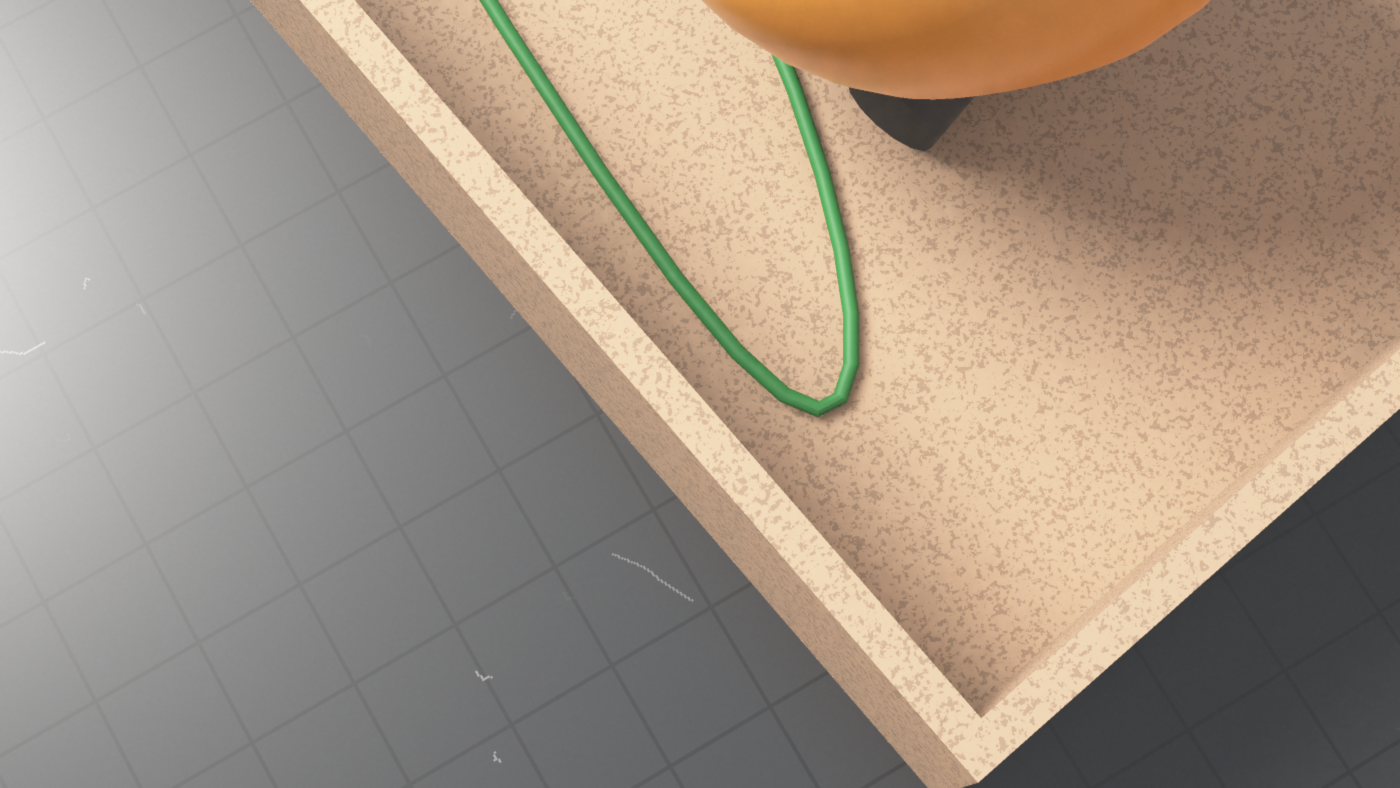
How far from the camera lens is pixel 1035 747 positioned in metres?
0.466

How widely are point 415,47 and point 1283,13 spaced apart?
20.8 centimetres

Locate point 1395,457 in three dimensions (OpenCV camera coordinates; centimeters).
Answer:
(16.0, 1.5, 48.0)

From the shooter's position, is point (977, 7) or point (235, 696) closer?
point (977, 7)

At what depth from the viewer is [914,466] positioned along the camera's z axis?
477mm

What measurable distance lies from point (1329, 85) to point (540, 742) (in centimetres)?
24.1

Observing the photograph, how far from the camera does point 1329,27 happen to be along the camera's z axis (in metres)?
0.500

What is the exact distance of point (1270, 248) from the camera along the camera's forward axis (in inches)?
19.22

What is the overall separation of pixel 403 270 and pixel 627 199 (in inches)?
2.17

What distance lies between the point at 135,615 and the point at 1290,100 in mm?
294

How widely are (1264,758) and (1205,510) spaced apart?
6.1cm

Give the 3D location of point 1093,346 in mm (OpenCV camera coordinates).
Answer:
(91, -11, 483)

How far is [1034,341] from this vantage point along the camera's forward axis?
483 millimetres

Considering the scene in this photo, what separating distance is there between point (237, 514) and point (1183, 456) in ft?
0.710

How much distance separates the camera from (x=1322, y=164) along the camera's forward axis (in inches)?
19.40

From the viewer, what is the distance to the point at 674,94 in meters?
0.497

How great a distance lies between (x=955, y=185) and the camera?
49.2 centimetres

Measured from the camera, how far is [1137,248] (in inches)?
19.22

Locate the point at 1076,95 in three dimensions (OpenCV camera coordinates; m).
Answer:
(0.089, -0.071, 0.497)
